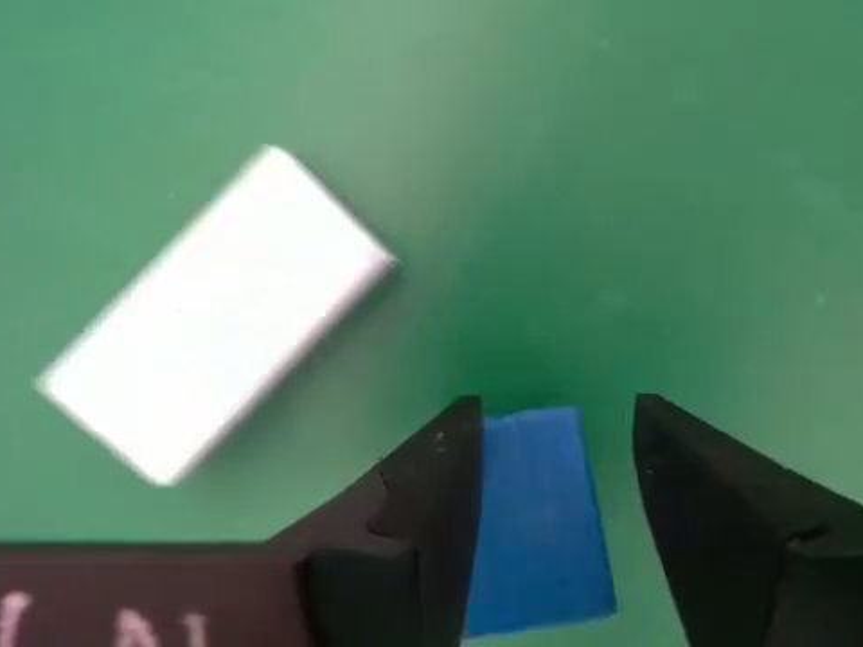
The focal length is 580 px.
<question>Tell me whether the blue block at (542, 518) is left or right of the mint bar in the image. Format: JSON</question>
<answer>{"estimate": "right"}</answer>
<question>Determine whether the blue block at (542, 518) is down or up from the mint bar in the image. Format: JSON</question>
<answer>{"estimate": "down"}</answer>
